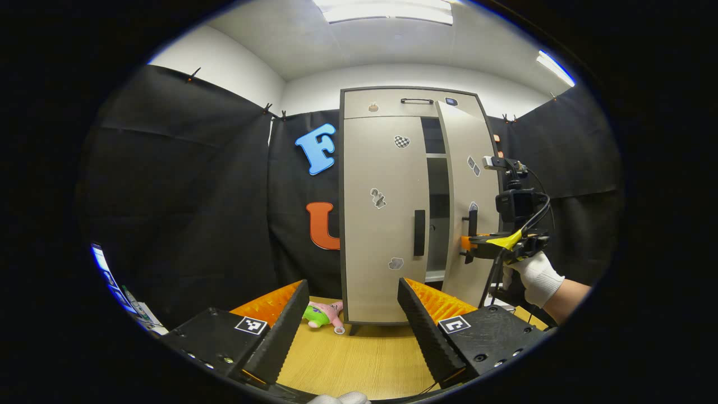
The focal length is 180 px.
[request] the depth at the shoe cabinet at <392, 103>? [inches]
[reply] approx. 19.5 inches
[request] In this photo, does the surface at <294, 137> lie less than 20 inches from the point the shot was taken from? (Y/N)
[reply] N
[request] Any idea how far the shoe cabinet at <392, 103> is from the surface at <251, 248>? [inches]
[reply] approx. 37.9 inches
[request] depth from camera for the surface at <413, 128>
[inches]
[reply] approx. 19.1 inches
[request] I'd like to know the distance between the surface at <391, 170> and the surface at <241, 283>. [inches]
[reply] approx. 35.6 inches
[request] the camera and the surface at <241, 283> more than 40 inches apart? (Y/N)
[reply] N
